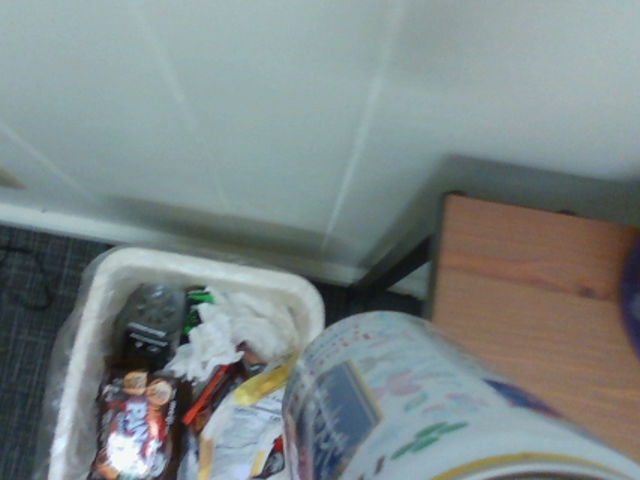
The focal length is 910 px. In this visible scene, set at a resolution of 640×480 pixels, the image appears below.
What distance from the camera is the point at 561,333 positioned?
1.613 feet

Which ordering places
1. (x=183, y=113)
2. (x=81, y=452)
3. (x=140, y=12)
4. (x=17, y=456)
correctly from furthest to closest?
(x=17, y=456) → (x=81, y=452) → (x=183, y=113) → (x=140, y=12)

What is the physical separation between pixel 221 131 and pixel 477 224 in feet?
0.579

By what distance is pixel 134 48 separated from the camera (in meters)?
0.452

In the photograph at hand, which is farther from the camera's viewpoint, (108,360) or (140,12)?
(108,360)

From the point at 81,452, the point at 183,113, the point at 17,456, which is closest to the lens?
the point at 183,113

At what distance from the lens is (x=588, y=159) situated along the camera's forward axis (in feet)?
1.646

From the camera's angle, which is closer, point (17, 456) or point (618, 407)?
point (618, 407)

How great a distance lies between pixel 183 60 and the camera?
0.457 m

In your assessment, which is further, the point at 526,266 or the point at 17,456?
the point at 17,456

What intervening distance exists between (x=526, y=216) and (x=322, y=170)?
0.173 meters

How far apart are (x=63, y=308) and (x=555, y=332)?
2.830 ft

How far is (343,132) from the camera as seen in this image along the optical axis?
1.750 feet

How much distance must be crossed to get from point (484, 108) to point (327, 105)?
8.6 centimetres

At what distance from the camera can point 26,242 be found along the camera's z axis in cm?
121.9

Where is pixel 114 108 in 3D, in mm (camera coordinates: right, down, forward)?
(-131, -84, 571)

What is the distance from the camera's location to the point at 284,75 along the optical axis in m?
0.454

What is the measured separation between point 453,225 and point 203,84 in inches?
6.19

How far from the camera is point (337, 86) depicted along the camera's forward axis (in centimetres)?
45.5

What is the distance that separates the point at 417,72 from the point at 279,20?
73 millimetres

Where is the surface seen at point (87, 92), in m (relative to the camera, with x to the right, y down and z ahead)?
(-0.141, -0.090, 0.543)

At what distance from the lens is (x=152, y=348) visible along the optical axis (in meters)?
0.907

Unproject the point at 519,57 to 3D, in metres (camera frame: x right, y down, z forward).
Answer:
(0.083, -0.076, 0.383)
